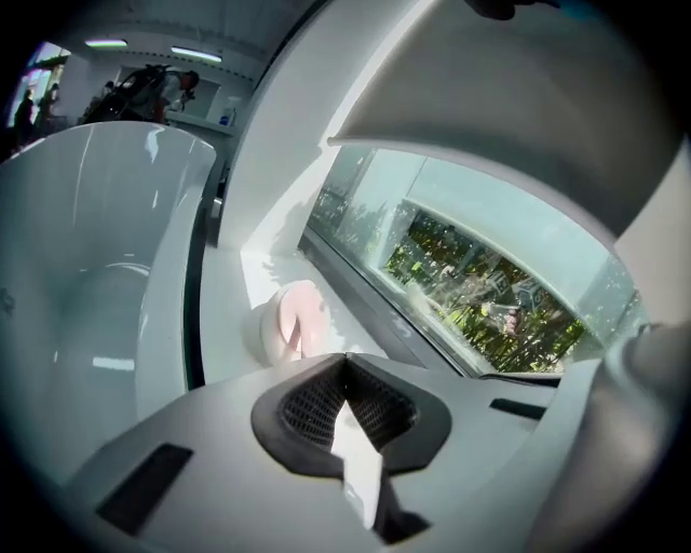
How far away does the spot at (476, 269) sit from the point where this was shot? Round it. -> 17 inches
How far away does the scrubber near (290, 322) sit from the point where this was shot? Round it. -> 8 inches
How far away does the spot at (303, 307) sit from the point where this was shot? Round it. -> 9 inches
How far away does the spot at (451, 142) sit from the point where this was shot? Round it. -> 5 inches
